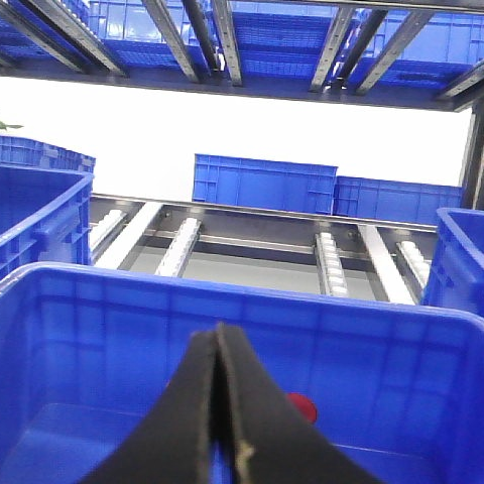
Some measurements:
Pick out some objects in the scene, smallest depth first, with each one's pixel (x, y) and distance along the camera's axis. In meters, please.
blue plastic bin: [290, 187], 1.285 m
blue plastic bin: [274, 39], 1.337 m
blue plastic bin: [125, 26], 1.422 m
blue plastic bin: [354, 197], 1.507 m

